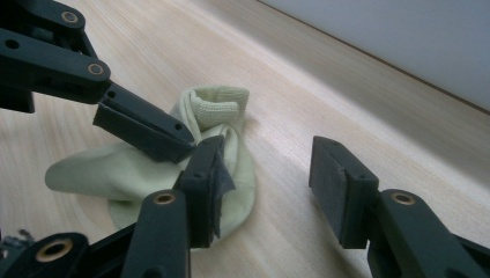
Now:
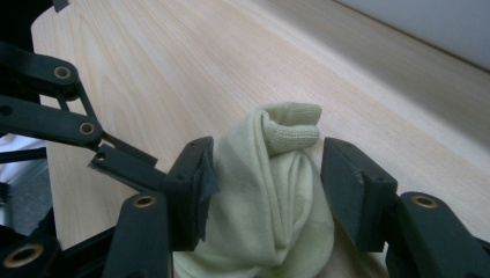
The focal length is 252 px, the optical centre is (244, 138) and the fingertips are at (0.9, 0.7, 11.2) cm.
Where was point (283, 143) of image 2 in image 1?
[208, 115]
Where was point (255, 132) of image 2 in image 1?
[186, 109]
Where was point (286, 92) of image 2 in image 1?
[223, 81]
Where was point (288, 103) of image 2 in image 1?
[217, 86]
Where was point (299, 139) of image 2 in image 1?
[221, 112]
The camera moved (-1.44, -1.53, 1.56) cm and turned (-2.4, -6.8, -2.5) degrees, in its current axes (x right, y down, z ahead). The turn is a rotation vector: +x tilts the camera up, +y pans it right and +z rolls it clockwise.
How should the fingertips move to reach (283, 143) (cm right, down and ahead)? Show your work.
Match in image 1: (208, 115)
Lens distortion: small
Without the rotation = (208, 115) rotated by (2.4, 6.8, 2.5) degrees = (239, 104)
Shift in x = 239 - 283 = -44 px
Pixels from centre = 239 - 244 = -5 px
Depth = (focal length * move right - pixels from centre * move ahead) / shift = (252 * (-1.44) - (-5) * 1.56) / (-44) = (-362.88 - (-7.8)) / (-44) = -355.08 / (-44) = 8.1 cm
Right of the camera = (x - centre x) * depth / focal length = (283 - 244) * 8.1 / 252 = 1.3 cm
Down from the camera = (y - centre y) * depth / focal length = (143 - 138) * 8.1 / 252 = 0.2 cm
From the fingertips = (right, down, depth) - fingertips = (1.3, 0.2, 8.1) - (0.9, 0.7, 11.2) = (0.4, -0.5, -3.1) cm
Between the fingers? maybe
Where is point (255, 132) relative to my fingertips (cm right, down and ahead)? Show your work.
Match in image 1: (186, 109)
Lens distortion: small
Without the rotation = (186, 109) rotated by (2.4, 6.8, 2.5) degrees = (218, 97)
Shift in x = 218 - 255 = -37 px
Pixels from centre = 218 - 244 = -26 px
Depth = (focal length * move right - pixels from centre * move ahead) / shift = (252 * (-1.44) - (-26) * 1.56) / (-37) = (-362.88 - (-40.56)) / (-37) = -322.32 / (-37) = 8.7 cm
Right of the camera = (x - centre x) * depth / focal length = (255 - 244) * 8.7 / 252 = 0.4 cm
Down from the camera = (y - centre y) * depth / focal length = (132 - 138) * 8.7 / 252 = -0.2 cm
From the fingertips = (right, down, depth) - fingertips = (0.4, -0.2, 8.7) - (0.9, 0.7, 11.2) = (-0.5, -0.9, -2.5) cm
Between the fingers? maybe
